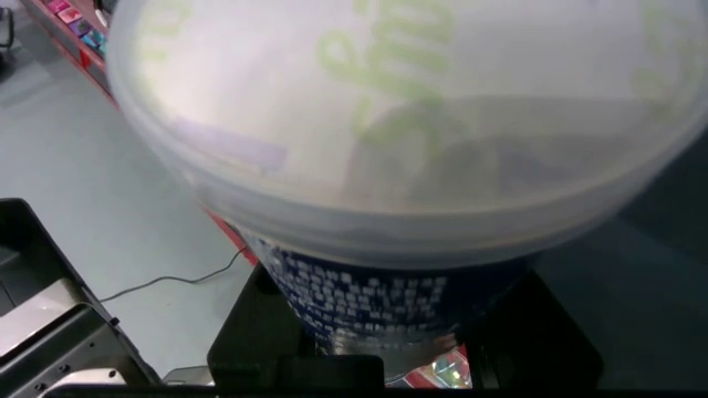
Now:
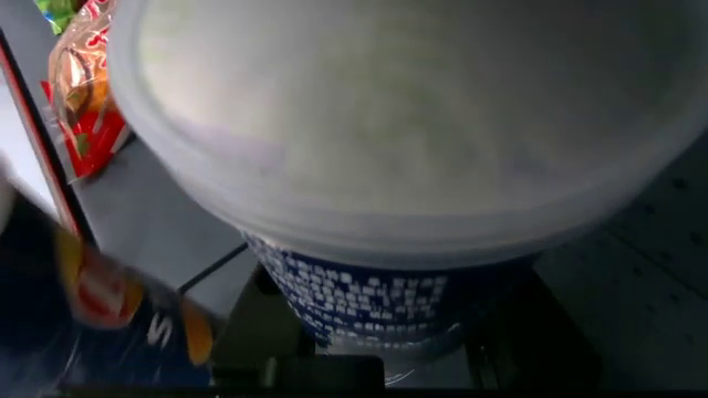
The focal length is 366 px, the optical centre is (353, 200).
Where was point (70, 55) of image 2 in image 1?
out of view
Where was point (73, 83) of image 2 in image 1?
out of view
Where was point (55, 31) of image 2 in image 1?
out of view
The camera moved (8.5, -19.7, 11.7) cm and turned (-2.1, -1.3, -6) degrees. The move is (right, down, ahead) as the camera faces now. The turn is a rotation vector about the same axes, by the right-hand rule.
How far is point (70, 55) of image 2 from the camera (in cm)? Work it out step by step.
Same point in image 1: out of view, so can't triangulate
Estimated depth ~ 33.6 cm
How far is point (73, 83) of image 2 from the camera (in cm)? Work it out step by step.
Same point in image 1: out of view, so can't triangulate
Estimated depth ~ 33.1 cm
